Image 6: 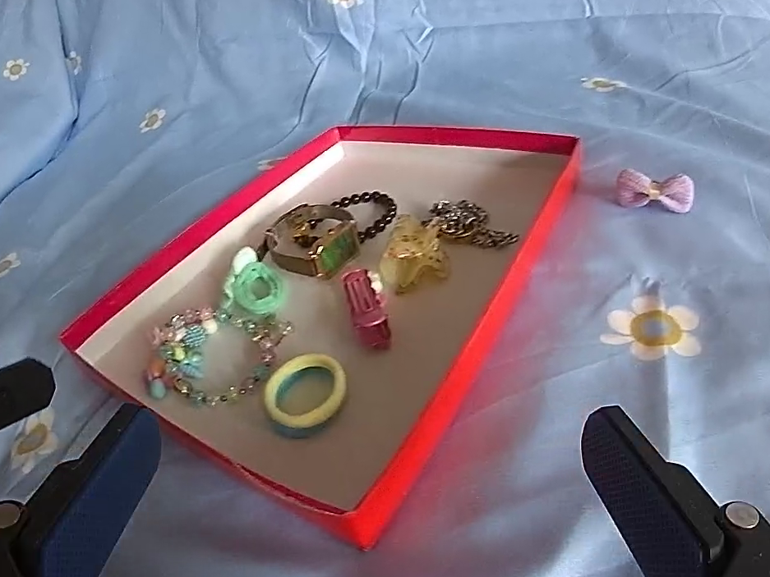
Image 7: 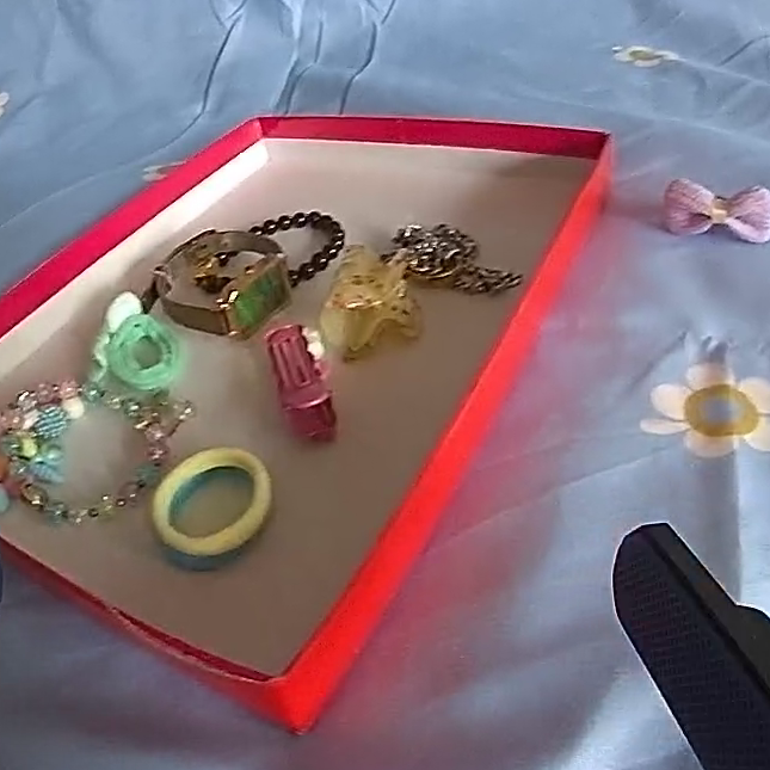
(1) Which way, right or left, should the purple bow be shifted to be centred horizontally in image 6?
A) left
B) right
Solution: A
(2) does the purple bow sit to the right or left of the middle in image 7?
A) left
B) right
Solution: B
